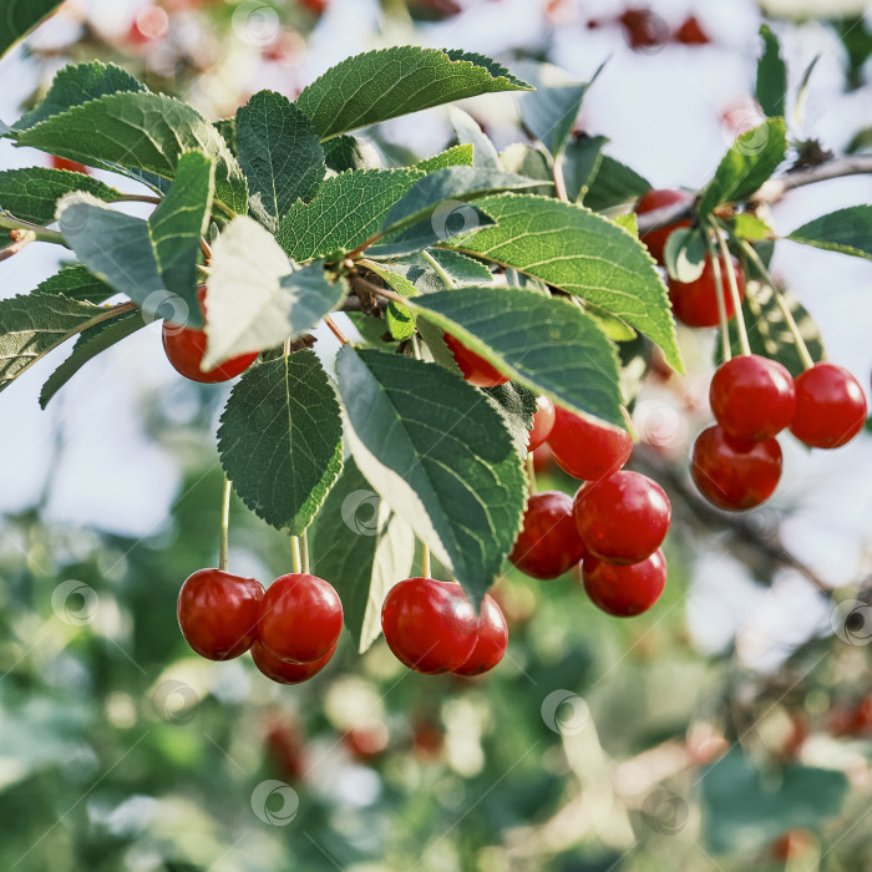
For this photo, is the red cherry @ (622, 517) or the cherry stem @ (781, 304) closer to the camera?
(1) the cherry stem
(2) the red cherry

2

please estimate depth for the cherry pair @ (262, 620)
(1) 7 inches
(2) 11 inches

2

